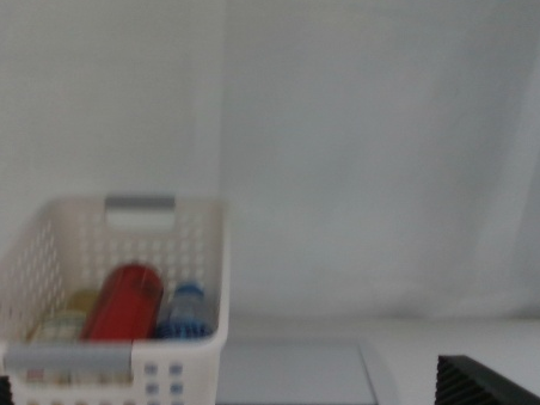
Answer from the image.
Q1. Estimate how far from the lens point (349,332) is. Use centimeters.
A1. The camera is 57 centimeters from point (349,332).

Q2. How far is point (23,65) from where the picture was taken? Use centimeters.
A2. The camera is 46 centimeters from point (23,65).

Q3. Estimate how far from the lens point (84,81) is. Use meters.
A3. It's about 0.47 meters away.

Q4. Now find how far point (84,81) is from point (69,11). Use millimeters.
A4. About 58 millimeters, straight-line.

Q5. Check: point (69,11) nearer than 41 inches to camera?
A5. Yep

